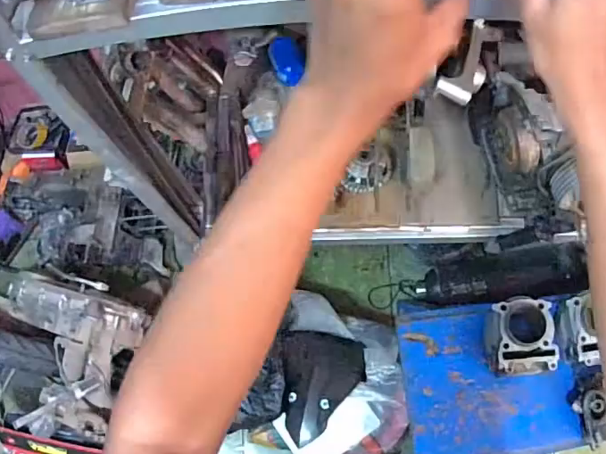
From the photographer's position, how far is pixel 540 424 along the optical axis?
815 millimetres

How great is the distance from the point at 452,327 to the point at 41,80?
0.719 m

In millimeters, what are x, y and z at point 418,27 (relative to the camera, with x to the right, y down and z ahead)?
(61, -112, 288)

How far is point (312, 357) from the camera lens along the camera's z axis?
121.3cm

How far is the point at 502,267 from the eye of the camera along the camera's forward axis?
1.256 metres

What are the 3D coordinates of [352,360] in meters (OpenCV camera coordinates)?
(0.108, 0.295, 1.193)

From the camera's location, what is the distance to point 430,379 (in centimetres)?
86.8

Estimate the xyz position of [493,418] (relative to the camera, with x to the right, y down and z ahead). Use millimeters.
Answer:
(309, 315, 827)

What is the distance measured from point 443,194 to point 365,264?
1.642 feet

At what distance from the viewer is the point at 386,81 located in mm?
310

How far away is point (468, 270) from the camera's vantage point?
4.238 ft

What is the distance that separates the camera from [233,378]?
1.093 feet

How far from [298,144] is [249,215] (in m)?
0.051

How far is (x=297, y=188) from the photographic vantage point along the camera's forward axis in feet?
1.088

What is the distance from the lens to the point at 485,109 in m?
0.937
